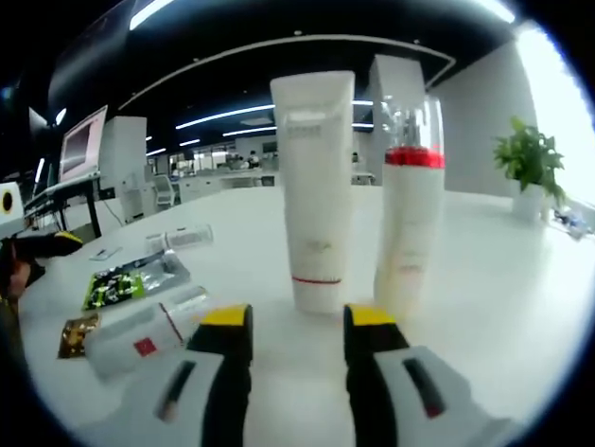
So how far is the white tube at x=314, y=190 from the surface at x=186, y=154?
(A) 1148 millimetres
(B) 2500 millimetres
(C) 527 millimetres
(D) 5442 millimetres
(D) 5442 millimetres
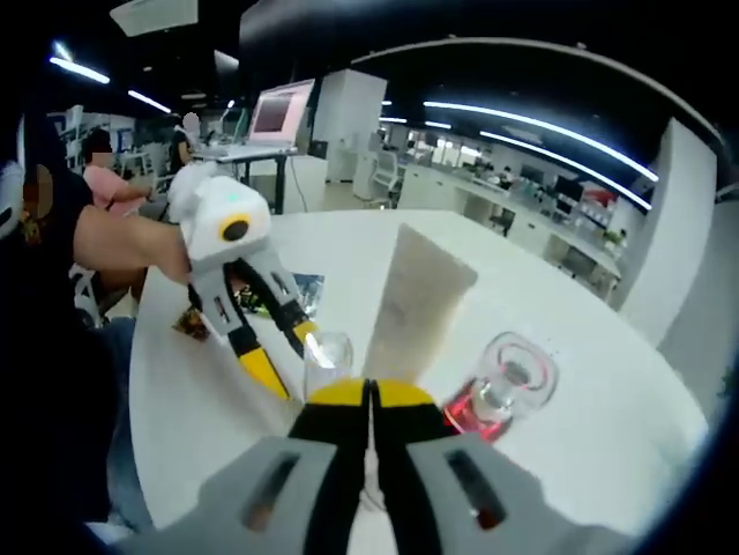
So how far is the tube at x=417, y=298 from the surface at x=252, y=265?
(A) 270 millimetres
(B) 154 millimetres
(B) 154 millimetres
